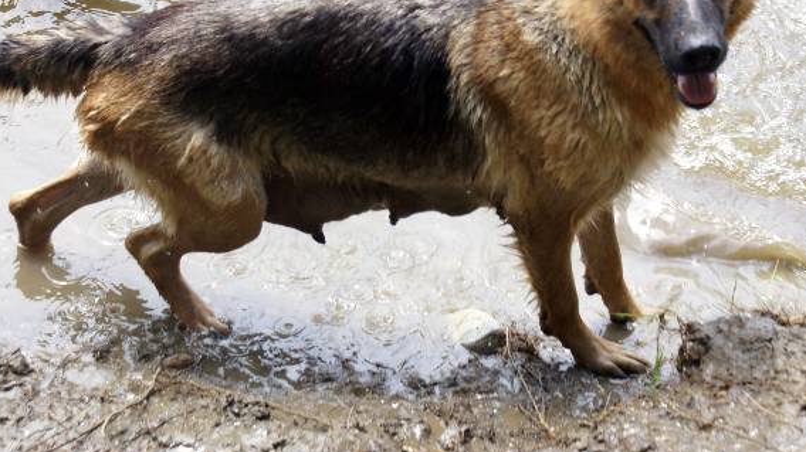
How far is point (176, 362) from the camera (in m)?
4.180
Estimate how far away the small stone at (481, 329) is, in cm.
435.9
